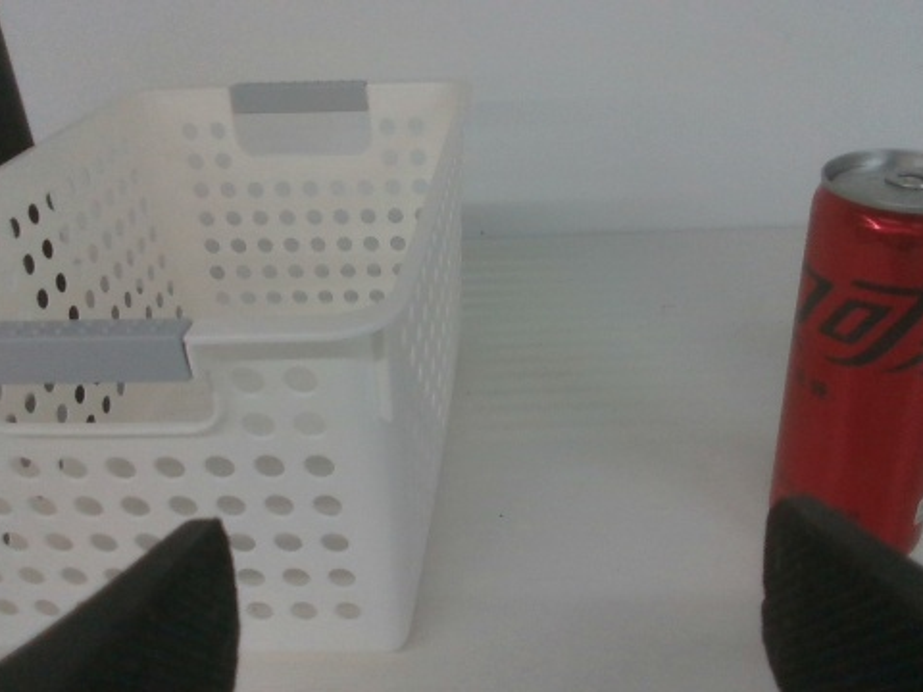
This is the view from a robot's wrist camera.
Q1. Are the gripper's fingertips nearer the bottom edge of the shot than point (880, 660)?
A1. No

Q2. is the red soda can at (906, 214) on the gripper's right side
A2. Yes

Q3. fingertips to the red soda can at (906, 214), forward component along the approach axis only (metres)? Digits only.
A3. 0.161

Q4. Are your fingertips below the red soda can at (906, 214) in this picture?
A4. Yes

